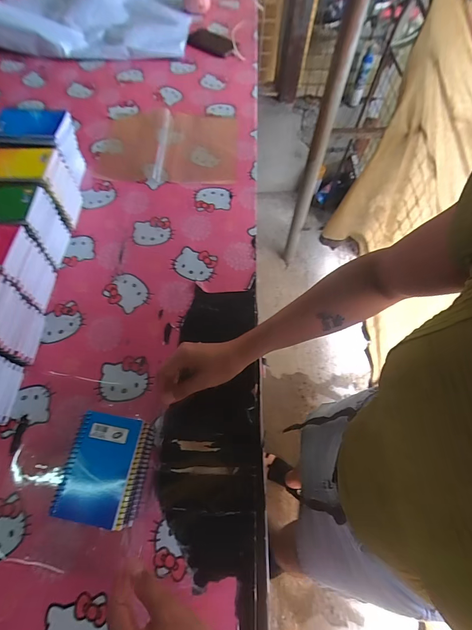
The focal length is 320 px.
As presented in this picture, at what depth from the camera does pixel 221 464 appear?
1.467 feet

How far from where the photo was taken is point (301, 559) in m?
0.583

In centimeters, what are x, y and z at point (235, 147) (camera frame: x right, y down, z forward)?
(-0.7, -40.4, 82.2)

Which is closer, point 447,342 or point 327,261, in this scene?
point 447,342

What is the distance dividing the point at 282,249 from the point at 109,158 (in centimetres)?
130.3

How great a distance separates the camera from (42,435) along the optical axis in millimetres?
451

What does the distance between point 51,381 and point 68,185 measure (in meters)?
0.397

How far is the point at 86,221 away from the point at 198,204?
244mm

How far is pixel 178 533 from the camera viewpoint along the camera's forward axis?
40.0cm

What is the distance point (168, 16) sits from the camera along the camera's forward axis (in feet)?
3.707

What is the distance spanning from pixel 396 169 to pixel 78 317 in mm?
1413

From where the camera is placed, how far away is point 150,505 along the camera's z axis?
0.413m

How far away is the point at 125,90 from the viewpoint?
0.931 metres

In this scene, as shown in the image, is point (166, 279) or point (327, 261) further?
point (327, 261)

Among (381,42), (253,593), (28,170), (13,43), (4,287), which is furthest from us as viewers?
(381,42)

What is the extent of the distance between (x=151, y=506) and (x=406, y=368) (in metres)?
0.368

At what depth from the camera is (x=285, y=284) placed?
173.0cm

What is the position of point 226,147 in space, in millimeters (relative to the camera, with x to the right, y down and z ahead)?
(-30, -404, 817)

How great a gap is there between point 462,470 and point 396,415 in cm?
5.6

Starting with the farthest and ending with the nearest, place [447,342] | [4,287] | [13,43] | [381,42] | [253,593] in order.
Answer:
1. [381,42]
2. [13,43]
3. [4,287]
4. [253,593]
5. [447,342]

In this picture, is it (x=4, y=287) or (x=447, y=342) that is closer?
(x=447, y=342)

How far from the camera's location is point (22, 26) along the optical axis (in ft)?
3.127

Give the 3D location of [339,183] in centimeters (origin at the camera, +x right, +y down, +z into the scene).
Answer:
(61.5, -78.6, 206.6)
